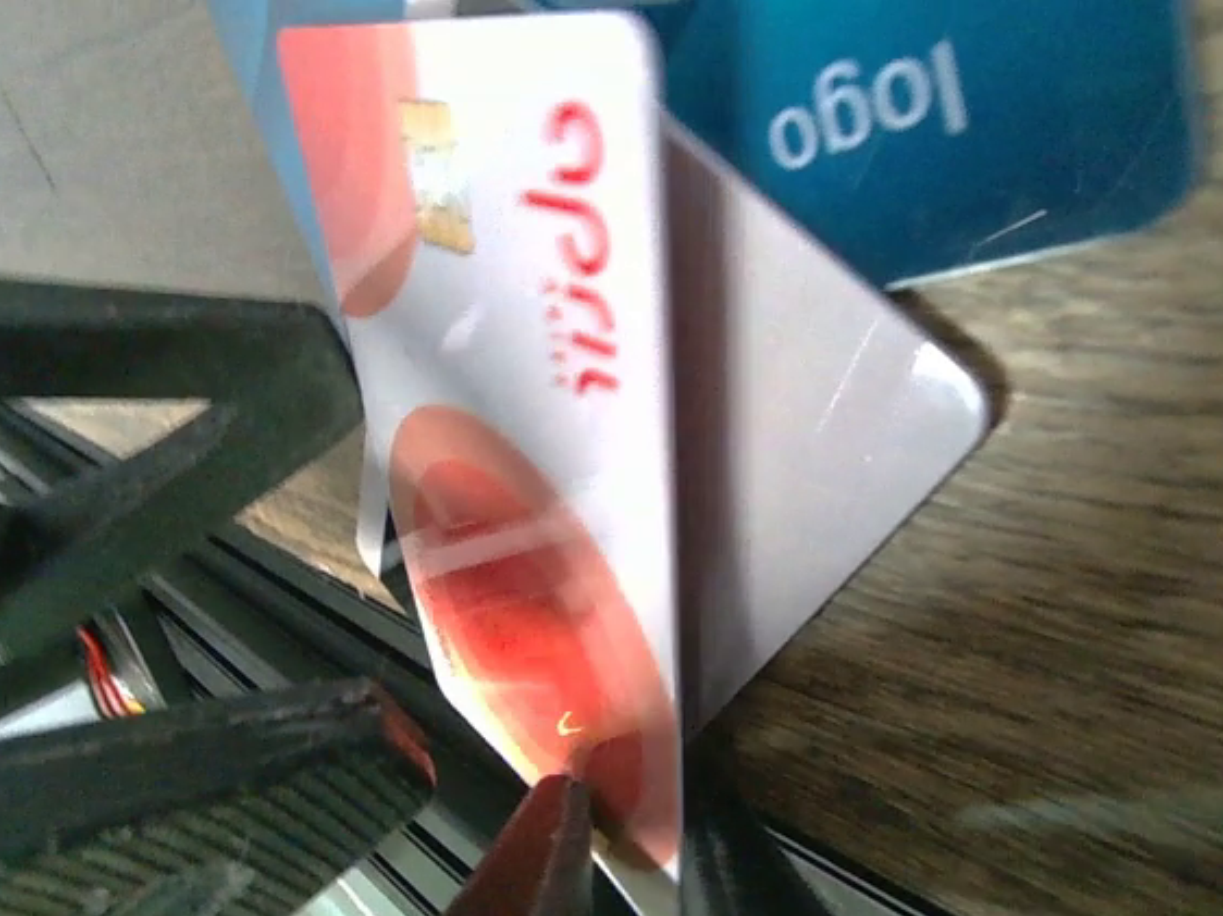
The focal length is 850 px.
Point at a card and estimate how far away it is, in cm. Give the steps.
Position in the image: (936, 138)
Edges: (706, 142), (1200, 142)
Span in the image = 1200 − 706 = 494 px
Actual span ≈ 2.7 cm
Depth = focal length × actual span / span in the image = 850 × 2.7 / 494 = 4.6 cm
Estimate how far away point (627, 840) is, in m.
0.090
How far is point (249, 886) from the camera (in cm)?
7.0
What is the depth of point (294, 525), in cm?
14.3
